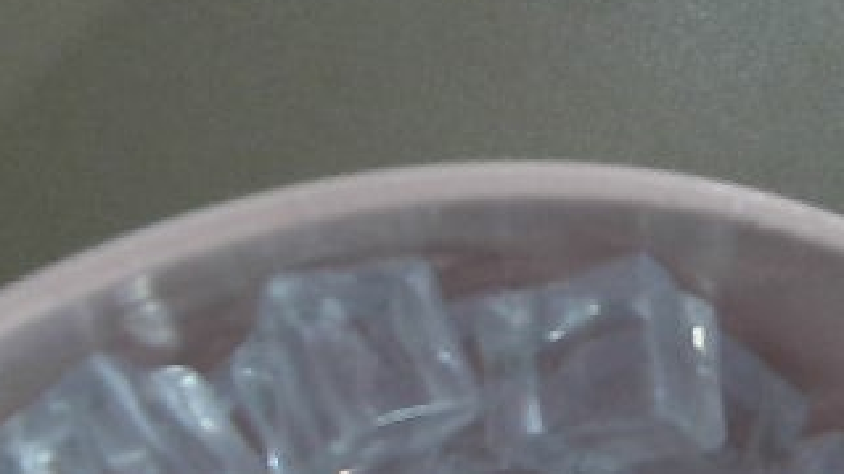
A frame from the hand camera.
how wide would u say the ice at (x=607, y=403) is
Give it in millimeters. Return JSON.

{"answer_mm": 35}

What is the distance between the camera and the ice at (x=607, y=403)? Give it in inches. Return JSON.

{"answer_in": 6.8}

